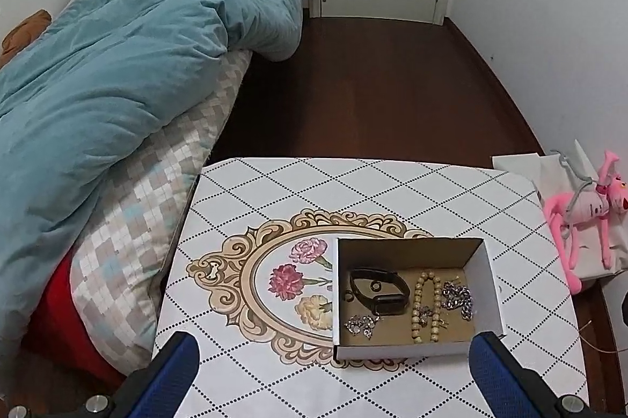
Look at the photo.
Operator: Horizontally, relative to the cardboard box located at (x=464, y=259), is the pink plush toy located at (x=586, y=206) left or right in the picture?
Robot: Right
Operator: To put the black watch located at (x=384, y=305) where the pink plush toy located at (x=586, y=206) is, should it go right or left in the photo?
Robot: Right
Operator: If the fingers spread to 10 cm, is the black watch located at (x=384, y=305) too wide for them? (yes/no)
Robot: No
